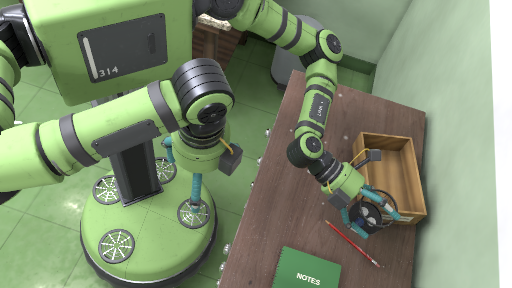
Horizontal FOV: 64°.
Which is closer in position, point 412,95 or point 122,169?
point 122,169

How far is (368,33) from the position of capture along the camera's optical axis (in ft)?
7.773

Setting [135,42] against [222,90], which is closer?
[222,90]

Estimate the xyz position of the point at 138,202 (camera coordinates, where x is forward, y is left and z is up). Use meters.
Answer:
(1.699, 0.487, -0.242)

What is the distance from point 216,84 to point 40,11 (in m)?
0.378

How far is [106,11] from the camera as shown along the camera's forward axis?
2.247 feet

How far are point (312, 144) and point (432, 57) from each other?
0.879 metres

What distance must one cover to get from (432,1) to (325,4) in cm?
69.0

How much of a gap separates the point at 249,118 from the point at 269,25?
142.1 centimetres

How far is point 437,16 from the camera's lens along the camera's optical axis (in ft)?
5.221

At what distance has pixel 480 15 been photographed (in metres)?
1.173

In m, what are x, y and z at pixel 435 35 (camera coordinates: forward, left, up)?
(1.536, -0.672, 0.406)

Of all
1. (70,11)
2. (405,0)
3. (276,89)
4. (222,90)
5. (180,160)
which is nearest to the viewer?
(222,90)

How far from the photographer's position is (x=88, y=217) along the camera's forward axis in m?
1.641

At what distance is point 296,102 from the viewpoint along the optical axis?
1.269m

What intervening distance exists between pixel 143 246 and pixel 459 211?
115.7cm

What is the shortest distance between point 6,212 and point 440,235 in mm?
1786

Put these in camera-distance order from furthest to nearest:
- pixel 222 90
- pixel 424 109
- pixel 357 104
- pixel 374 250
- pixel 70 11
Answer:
pixel 424 109 → pixel 357 104 → pixel 374 250 → pixel 70 11 → pixel 222 90

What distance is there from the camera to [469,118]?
1.025 m

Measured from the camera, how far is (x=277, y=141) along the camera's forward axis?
3.878ft

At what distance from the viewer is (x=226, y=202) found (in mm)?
2013

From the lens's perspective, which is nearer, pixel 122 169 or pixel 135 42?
pixel 135 42

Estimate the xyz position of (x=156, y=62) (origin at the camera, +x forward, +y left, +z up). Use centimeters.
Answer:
(83.6, 20.3, 16.6)
